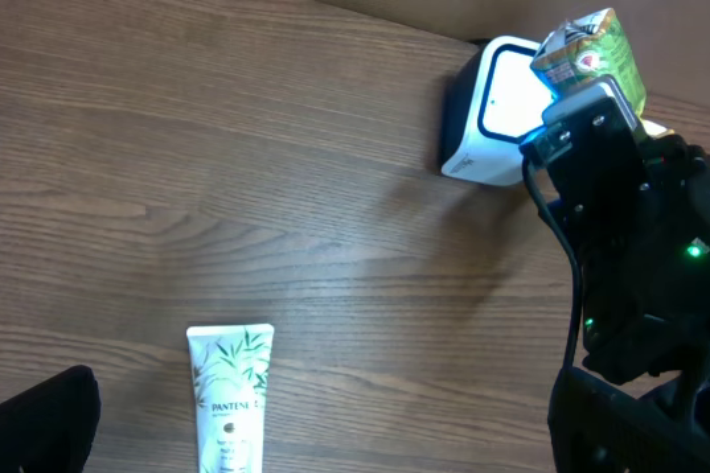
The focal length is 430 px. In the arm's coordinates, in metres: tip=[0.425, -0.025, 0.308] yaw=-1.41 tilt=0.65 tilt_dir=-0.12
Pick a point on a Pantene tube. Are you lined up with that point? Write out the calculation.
Pantene tube: at (230, 348)
Going straight down, the gripper lands at: (245, 327)
Offset right in the image ≈ -0.013 m
Offset up in the image ≈ -0.017 m
Image right, in the arm's axes = (cos(yaw), sin(yaw)) = (cos(-1.41), sin(-1.41)) = (0.160, -0.987)
Image up, in the arm's axes = (-sin(yaw), cos(yaw)) = (0.987, 0.160)
Move = offset right × image right + offset up × image up = -0.013 × (0.160, -0.987) + (-0.017) × (0.987, 0.160) = (-0.019, 0.010) m
New position = tip + move = (0.425, -0.025) + (-0.019, 0.010) = (0.406, -0.015) m
Length of the move = √((-0.019)² + 0.010²) = 0.021 m
Lined up (within 0.02 m)? 0.021 ≥ 0.02, so no
